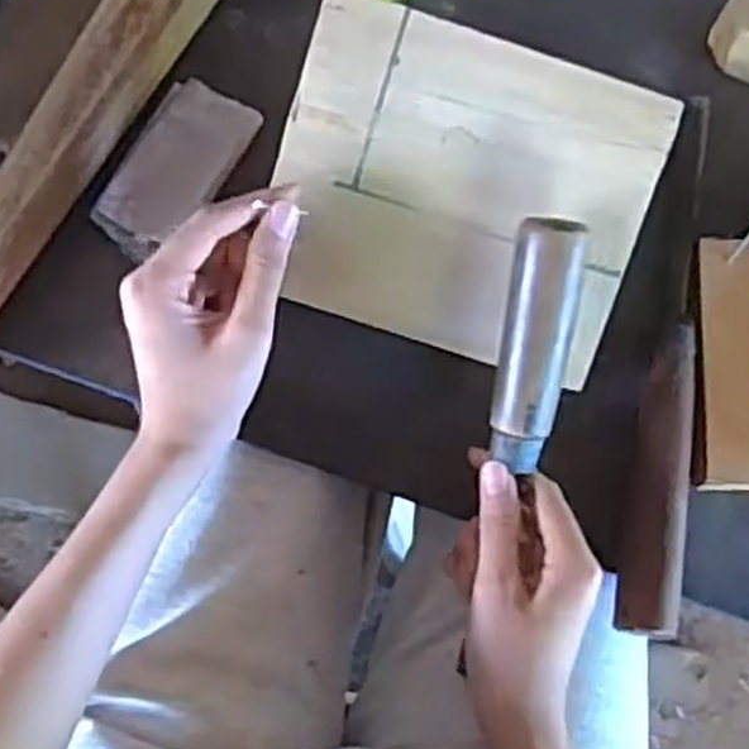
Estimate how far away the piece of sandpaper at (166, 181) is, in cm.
52.0
